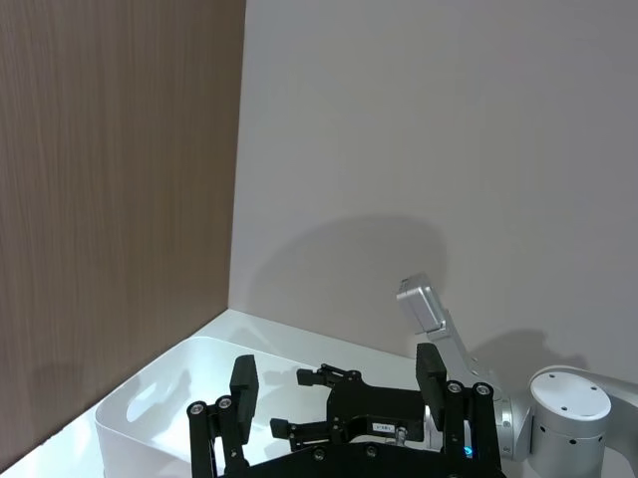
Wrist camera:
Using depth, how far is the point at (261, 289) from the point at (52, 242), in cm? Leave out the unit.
45.5
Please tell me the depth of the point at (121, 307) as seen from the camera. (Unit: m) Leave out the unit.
0.584
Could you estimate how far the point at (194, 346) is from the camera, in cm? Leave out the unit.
55.8
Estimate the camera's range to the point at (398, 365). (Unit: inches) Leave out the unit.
30.3
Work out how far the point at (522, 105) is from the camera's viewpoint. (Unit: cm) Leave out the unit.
62.2
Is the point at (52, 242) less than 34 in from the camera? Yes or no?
yes
